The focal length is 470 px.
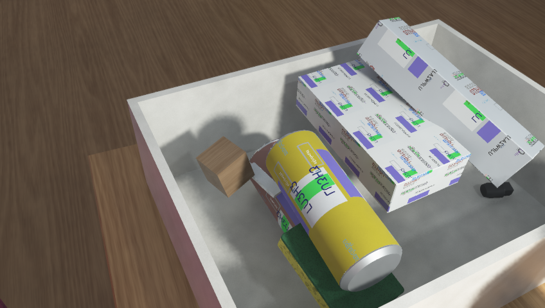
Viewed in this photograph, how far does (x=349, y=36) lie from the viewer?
7.061 ft

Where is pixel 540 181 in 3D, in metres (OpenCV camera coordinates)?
(0.300, 0.031, 0.521)

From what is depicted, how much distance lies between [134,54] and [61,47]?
32.8 cm

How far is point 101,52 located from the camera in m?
2.008

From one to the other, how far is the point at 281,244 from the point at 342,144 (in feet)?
0.407

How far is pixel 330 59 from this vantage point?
541 mm

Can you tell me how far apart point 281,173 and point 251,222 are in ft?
0.437

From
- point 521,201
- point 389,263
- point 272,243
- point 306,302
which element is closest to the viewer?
point 389,263

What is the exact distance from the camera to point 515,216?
51.5 cm

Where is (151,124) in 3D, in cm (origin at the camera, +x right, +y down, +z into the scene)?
(-12.5, -3.0, 48.3)

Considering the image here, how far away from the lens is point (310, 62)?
530 millimetres

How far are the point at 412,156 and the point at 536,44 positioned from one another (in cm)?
210.1

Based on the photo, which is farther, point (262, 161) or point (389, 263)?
point (262, 161)

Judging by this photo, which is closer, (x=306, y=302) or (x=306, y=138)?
(x=306, y=138)

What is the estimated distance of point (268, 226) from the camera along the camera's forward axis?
497 millimetres

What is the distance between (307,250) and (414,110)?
186 millimetres

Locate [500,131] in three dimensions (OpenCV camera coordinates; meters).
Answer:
(0.202, -0.020, 0.412)

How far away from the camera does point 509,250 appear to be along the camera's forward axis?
342mm

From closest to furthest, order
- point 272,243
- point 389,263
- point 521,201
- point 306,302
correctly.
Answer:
point 389,263 < point 306,302 < point 272,243 < point 521,201

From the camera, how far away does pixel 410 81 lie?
1.494ft

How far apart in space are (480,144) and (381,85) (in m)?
0.119

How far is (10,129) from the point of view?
1.636 meters
